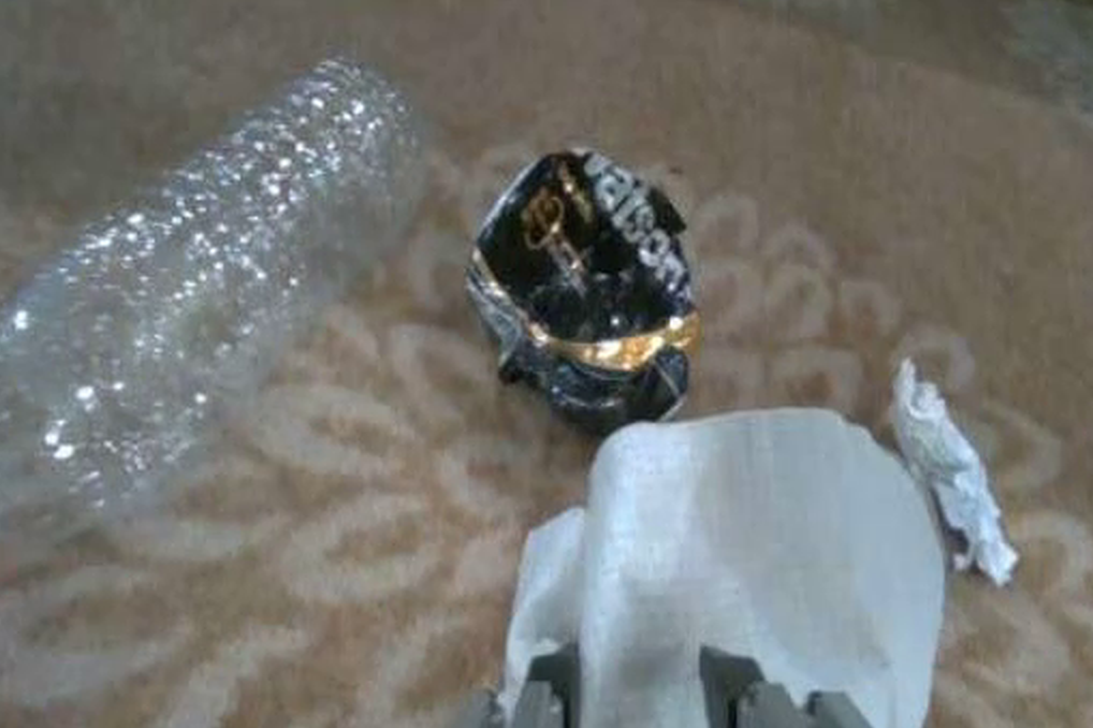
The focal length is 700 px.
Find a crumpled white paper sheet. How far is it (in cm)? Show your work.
Location: (763, 548)
Edge pixels: (518, 583), (945, 583)
Size in pixels = 945 - 518 = 427 px
Real size ~ 13.5 cm
Distance from the camera = focal length * real size / size in pixels = 700 * 13.5 / 427 = 22.1 cm
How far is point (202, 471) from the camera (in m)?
0.24
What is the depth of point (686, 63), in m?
0.51
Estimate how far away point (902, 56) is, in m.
0.59
